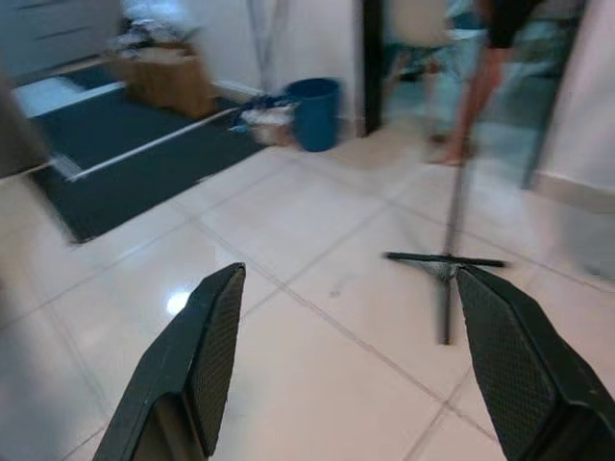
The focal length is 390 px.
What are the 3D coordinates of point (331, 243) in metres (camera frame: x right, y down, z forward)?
(0.074, 0.057, 1.256)

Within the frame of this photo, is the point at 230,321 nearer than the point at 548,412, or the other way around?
the point at 548,412

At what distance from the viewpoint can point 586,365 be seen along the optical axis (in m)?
0.072

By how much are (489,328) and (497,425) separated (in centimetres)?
2.1

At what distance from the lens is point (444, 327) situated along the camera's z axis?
0.968 m

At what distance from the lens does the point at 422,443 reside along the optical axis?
80.5 centimetres

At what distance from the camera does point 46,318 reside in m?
1.152

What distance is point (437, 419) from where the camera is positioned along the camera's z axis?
833 millimetres

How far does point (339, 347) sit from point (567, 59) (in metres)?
1.012

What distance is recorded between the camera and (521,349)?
0.077 m

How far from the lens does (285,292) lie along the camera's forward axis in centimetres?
112.4

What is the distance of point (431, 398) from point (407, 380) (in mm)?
61

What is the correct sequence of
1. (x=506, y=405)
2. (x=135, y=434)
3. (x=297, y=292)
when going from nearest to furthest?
(x=135, y=434), (x=506, y=405), (x=297, y=292)

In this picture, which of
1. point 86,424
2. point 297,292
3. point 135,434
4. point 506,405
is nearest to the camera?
point 135,434

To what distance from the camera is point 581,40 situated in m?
1.052

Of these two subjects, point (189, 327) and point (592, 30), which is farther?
point (592, 30)

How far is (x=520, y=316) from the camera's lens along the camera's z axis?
3.15 inches

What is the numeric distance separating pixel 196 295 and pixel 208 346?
15mm

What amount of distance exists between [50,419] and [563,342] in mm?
1142

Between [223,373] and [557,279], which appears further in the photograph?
[557,279]

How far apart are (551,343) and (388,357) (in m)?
0.927

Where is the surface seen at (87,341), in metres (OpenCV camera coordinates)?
(-0.606, 0.319, 1.070)

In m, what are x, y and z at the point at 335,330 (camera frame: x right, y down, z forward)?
(0.072, 0.272, 1.009)
